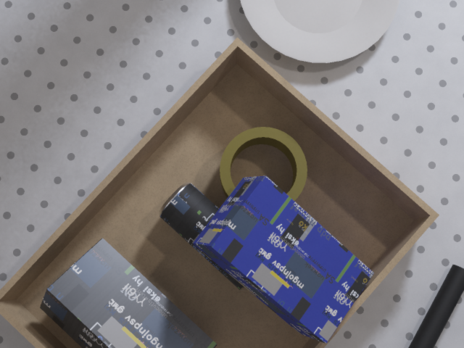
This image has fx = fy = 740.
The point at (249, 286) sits 79.4cm from the camera.
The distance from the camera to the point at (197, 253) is 88.1cm.
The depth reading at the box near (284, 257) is 77.0cm.
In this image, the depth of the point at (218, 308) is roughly 87.3cm.
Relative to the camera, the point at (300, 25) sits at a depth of 91.8cm.
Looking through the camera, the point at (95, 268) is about 81.0cm away.
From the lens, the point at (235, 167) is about 89.5cm away.
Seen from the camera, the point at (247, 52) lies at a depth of 83.9cm.
